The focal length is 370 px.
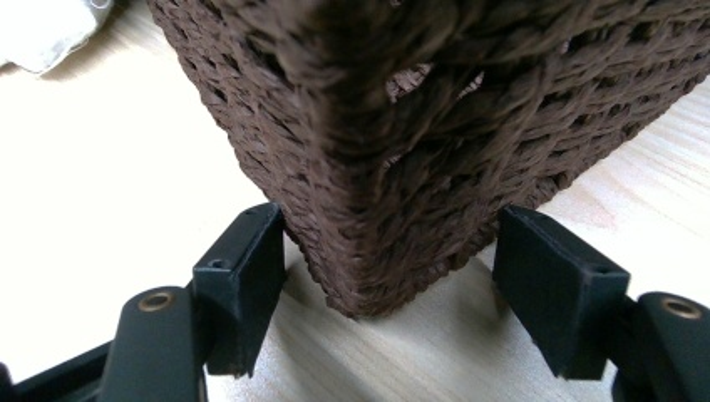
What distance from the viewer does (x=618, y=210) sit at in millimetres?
117

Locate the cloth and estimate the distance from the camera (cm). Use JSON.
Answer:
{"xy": [42, 29], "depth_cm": 16.0}

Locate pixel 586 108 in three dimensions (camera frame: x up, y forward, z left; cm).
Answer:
(1.9, 7.3, -4.7)

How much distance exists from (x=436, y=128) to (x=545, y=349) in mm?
55

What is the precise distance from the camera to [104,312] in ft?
0.325

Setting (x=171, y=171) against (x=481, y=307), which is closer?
(x=481, y=307)

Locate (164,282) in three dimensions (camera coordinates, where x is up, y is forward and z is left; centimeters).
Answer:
(-2.2, 9.8, 5.1)

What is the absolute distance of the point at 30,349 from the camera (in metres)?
0.094

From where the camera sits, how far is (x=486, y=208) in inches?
3.06

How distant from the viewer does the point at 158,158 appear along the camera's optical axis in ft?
0.410

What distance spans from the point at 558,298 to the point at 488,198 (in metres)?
0.023

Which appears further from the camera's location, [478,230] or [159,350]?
[478,230]

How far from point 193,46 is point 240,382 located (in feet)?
0.254

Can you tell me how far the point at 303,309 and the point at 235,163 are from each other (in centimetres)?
5.5

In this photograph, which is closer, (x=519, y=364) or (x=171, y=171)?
(x=519, y=364)

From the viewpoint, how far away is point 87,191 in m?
0.119

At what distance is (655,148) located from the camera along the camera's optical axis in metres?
0.130

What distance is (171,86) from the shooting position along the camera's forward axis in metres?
0.142
